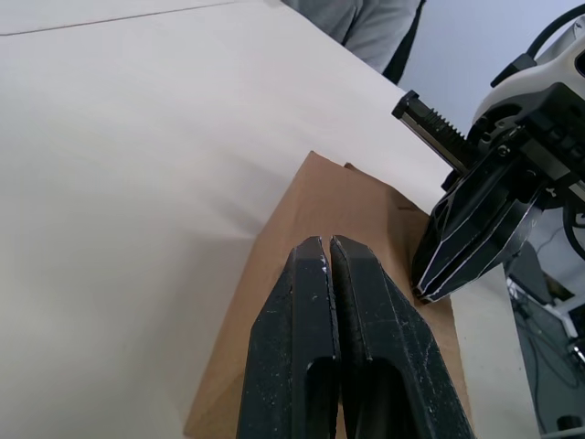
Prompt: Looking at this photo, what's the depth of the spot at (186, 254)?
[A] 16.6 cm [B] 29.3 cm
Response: A

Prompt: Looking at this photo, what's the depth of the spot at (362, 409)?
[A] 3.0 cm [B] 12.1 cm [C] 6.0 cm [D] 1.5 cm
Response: C

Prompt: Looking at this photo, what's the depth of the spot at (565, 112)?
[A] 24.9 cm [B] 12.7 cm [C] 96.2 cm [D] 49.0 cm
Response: B

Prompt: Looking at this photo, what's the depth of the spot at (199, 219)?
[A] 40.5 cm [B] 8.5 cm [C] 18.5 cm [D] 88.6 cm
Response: C

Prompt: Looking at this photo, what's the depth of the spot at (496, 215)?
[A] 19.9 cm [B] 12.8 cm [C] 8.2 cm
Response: B

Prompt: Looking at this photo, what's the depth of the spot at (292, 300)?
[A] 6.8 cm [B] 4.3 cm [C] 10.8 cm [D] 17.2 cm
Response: A

